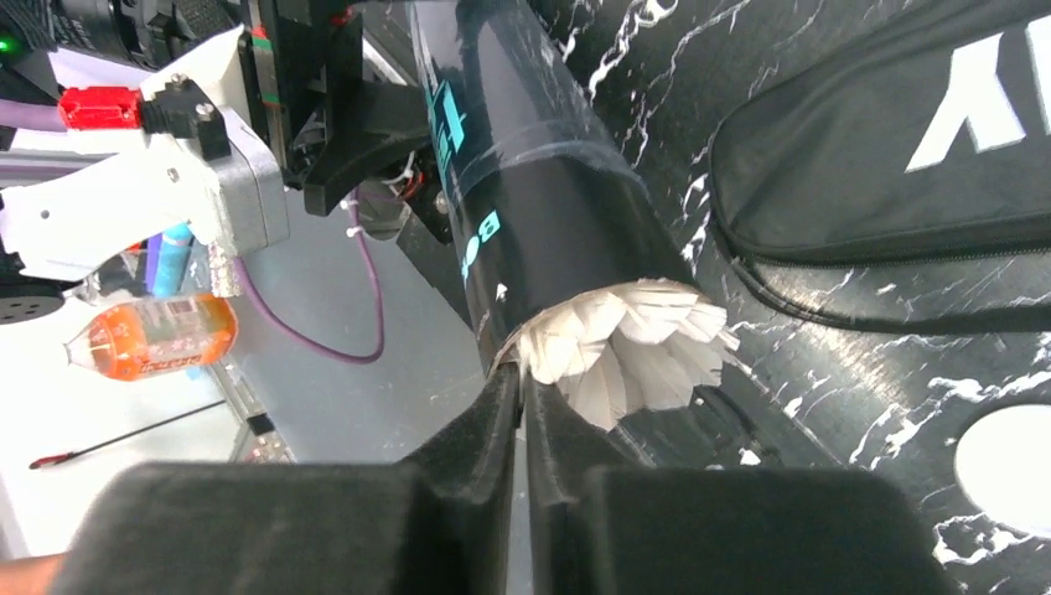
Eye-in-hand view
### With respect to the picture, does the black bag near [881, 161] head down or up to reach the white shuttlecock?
Down.

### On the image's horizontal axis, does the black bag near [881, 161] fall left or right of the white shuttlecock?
Right.

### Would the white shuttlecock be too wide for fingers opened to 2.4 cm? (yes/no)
Yes.

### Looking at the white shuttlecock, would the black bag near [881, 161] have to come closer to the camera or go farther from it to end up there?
Closer.

